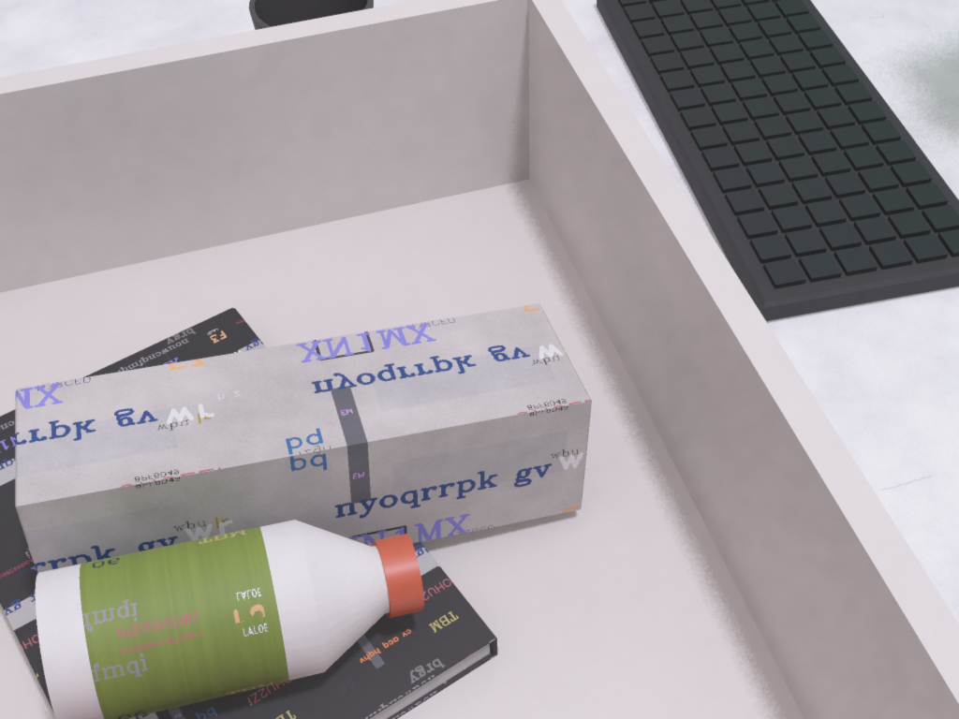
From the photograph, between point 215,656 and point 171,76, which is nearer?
point 215,656

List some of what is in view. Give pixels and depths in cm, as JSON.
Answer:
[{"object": "keyboard", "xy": [789, 153], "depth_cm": 68.7}]

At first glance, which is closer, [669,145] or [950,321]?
[950,321]

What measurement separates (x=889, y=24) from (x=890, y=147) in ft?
0.501

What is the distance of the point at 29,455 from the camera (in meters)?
0.468

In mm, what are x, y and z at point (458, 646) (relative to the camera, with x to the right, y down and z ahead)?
(-8, 113, 487)

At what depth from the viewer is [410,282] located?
2.123 ft

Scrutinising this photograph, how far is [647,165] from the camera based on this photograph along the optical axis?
20.54 inches

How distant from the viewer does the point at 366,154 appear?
0.656 meters

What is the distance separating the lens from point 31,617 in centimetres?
50.2

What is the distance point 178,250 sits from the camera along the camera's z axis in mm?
666

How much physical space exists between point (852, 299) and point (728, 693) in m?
0.230

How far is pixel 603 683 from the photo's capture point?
489 mm

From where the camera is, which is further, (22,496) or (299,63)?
(299,63)

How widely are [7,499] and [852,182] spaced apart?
17.88 inches

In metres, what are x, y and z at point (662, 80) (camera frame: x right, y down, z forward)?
(0.109, -0.166, 0.740)

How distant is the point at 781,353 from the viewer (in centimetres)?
44.7

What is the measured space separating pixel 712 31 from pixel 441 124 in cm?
21.6
